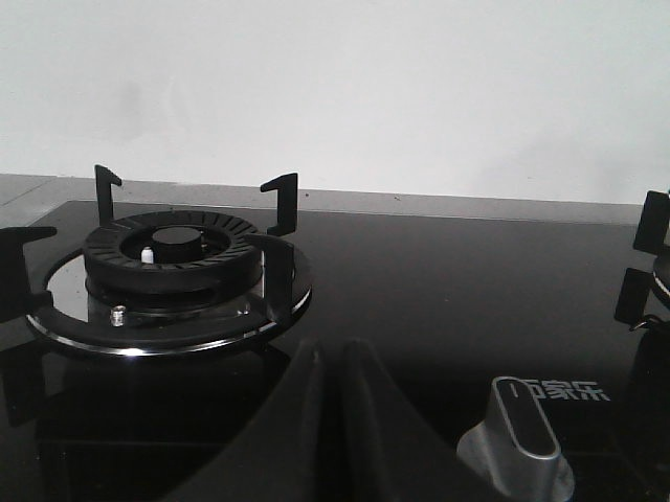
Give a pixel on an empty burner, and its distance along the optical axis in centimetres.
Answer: 169,270, 29.5 centimeters
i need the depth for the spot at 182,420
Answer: 23.4 centimeters
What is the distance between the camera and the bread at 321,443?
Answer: Not in frame
